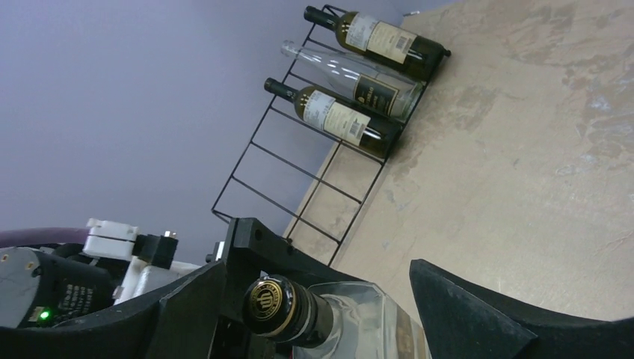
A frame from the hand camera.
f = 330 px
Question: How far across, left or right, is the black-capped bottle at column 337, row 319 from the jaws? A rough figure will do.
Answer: Probably 1 centimeter to the right.

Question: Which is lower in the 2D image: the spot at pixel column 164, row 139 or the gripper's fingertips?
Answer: The gripper's fingertips are lower in the 2D image.

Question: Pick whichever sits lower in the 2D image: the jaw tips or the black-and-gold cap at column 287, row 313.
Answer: In the 2D image, the black-and-gold cap at column 287, row 313 appears lower than the jaw tips.

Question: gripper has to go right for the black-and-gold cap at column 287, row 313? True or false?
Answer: false

